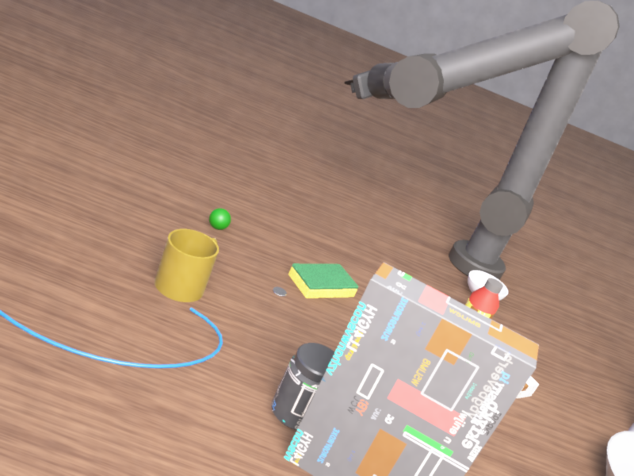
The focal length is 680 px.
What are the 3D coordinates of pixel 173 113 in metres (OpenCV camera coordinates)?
(-0.348, -0.300, 1.638)

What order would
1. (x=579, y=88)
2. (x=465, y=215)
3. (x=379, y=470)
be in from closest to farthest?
(x=379, y=470)
(x=579, y=88)
(x=465, y=215)

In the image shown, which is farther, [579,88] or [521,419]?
[579,88]

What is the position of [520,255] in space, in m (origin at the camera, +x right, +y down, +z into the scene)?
(0.503, 0.044, 1.678)

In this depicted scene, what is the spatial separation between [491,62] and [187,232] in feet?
2.139

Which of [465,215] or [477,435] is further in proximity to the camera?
[465,215]

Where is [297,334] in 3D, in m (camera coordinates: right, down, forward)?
(-0.030, 0.149, 1.052)

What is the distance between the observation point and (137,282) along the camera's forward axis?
1.016m

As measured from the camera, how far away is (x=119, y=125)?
146.7 cm

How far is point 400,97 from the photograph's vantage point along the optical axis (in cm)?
127.8

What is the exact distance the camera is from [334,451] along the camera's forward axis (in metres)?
0.793

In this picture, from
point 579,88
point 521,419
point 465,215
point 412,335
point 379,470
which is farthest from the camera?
point 465,215

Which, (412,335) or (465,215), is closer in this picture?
(412,335)

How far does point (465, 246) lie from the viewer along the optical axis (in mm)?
1508

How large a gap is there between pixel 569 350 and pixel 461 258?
11.22 inches

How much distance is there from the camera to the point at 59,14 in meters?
1.967

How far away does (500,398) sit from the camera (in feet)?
2.283

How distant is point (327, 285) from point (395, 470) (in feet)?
1.432

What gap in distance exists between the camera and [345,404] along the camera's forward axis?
0.766 metres

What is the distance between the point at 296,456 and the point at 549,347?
699 millimetres

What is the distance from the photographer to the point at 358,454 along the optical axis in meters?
0.782

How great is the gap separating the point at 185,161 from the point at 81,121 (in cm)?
22.8

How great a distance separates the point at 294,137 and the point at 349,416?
1145mm
